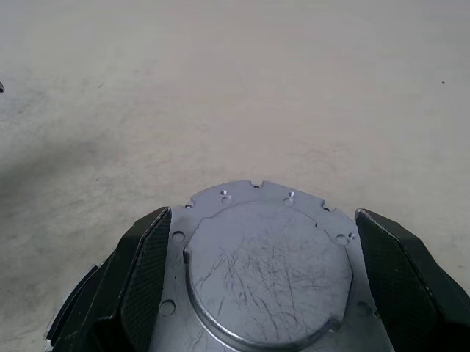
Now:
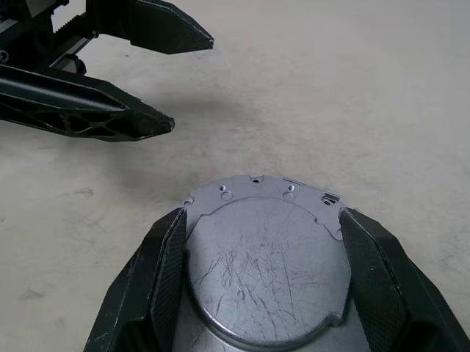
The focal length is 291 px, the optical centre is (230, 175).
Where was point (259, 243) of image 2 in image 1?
moved
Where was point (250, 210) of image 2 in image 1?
moved
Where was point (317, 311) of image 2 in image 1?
moved
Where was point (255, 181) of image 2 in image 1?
moved
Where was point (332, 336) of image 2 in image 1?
moved
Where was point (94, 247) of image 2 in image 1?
out of view
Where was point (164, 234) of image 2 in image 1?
on the gripper
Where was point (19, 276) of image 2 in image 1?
out of view
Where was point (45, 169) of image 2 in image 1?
out of view
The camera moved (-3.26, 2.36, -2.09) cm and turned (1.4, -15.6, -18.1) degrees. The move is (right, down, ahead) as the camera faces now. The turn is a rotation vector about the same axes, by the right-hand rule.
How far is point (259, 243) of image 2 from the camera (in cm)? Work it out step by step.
Same point in image 1: it moved, so can't triangulate
Estimated depth ≈ 10.1 cm
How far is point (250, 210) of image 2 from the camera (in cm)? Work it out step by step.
Same point in image 1: it moved, so can't triangulate
Estimated depth ≈ 11.2 cm
